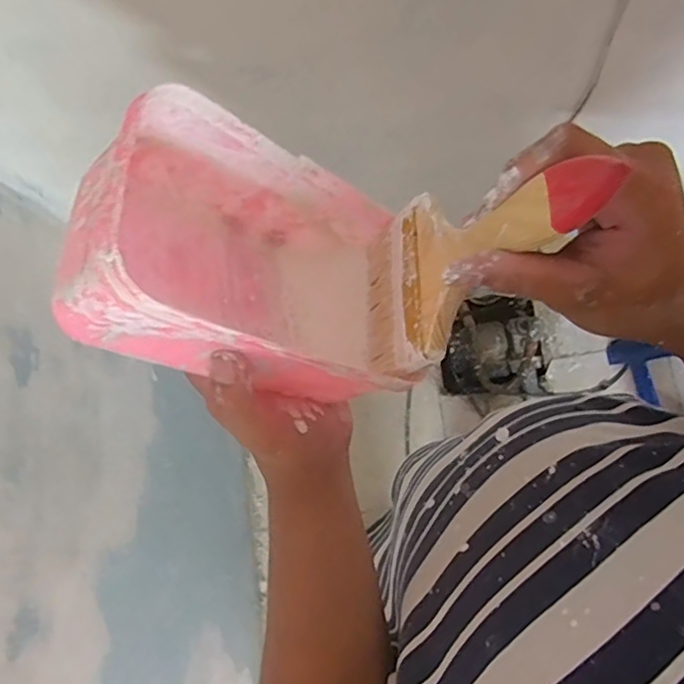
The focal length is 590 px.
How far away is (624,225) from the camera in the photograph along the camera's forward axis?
222 millimetres

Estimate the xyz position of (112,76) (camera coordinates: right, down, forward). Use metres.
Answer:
(-0.203, -0.240, 0.551)

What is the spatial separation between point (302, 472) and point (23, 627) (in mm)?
489

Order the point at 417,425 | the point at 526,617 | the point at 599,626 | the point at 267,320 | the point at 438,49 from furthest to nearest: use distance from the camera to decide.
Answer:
the point at 417,425, the point at 438,49, the point at 267,320, the point at 526,617, the point at 599,626

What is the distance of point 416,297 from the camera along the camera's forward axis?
1.009 feet

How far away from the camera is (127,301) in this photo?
22.8cm

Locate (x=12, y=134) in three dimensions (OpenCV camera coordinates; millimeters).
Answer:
(-321, -206, 622)

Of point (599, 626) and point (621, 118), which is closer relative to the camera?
point (599, 626)

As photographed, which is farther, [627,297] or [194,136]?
[194,136]

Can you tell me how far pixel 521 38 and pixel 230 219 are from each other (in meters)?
0.395

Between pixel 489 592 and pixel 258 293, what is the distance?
0.689ft

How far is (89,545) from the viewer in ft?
2.602

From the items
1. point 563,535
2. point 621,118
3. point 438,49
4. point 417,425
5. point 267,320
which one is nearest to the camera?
point 563,535

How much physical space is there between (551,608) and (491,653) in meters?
0.033

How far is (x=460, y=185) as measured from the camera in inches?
29.67

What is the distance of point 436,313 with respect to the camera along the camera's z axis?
289 millimetres

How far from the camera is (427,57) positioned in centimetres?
61.7

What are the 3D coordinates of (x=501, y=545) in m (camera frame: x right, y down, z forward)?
(0.088, 0.110, 0.313)

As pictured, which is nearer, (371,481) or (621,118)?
(621,118)

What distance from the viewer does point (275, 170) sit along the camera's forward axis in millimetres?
306

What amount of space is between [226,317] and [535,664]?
0.754 ft

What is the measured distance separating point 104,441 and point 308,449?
58.4 cm

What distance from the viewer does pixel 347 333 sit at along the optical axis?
371 mm
